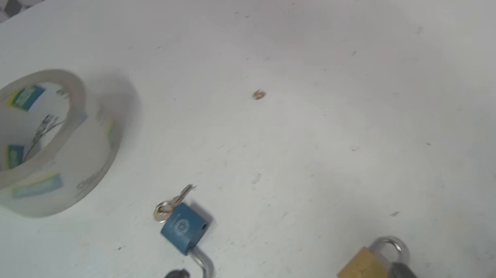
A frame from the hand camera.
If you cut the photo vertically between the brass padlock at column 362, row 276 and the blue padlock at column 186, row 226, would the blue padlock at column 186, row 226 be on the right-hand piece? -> no
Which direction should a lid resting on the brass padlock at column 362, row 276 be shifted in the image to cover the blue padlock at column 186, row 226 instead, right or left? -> left
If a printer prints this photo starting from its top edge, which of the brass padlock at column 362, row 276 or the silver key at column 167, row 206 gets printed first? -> the silver key
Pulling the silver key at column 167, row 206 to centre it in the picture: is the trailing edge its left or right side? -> left
